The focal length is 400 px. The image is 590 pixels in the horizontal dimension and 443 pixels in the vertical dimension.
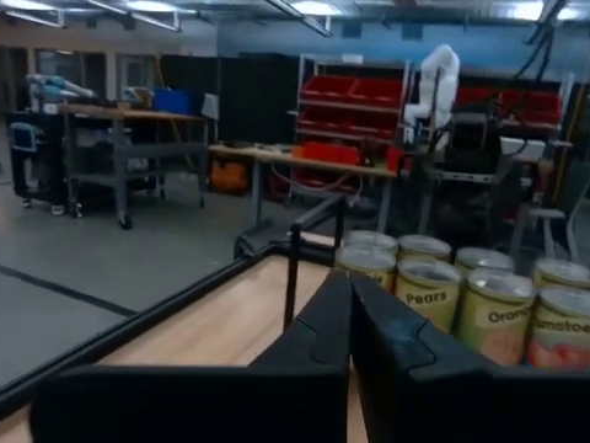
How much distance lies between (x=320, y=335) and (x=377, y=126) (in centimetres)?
446.3

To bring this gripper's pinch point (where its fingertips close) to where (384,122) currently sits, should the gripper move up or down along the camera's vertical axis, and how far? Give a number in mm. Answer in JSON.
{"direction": "up", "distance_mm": 1098}

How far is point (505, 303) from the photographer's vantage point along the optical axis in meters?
0.367

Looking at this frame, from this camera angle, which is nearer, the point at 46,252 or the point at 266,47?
the point at 46,252

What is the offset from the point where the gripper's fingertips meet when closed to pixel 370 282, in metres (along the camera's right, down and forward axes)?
(0.002, -0.005, -0.013)

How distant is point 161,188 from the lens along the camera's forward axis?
5.304 metres

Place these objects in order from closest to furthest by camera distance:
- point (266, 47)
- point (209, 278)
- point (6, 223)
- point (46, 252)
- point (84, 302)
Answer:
point (209, 278) < point (84, 302) < point (46, 252) < point (6, 223) < point (266, 47)

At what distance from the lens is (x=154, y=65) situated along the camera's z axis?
516.1 cm

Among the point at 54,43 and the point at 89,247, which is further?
the point at 54,43

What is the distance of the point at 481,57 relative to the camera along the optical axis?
4.584m

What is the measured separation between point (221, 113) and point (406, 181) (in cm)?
461.9

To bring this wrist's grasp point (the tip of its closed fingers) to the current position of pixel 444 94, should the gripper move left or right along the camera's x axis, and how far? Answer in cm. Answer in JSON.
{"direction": "right", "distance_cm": 92.1}

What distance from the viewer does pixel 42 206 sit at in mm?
4337

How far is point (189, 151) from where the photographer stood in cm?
464.1

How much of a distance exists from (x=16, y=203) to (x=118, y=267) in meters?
2.144

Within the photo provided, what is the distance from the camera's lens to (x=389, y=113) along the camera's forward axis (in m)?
4.248

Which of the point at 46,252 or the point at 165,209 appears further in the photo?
the point at 165,209

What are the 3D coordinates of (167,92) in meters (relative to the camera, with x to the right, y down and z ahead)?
(-1.368, -1.389, 4.392)

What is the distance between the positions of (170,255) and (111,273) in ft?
1.742

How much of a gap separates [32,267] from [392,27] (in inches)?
179.15

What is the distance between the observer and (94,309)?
8.015 ft

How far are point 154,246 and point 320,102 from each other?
2.376 metres

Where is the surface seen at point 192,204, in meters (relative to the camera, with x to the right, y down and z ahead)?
(-1.234, -0.200, 4.903)

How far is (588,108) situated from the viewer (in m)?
4.145

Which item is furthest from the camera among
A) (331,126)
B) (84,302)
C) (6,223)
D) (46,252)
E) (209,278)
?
(331,126)

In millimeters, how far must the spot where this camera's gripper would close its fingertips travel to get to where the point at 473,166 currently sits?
494

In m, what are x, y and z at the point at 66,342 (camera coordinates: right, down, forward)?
(-1.169, 0.623, 2.096)
